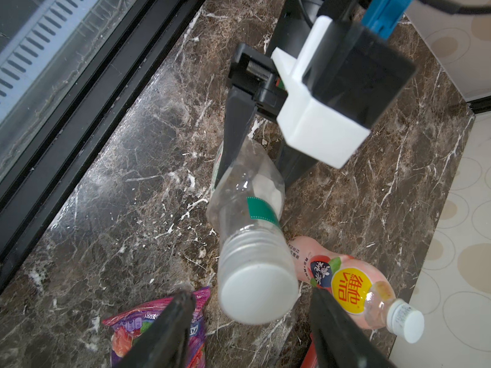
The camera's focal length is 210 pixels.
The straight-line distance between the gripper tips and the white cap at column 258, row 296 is 0.3 centimeters.
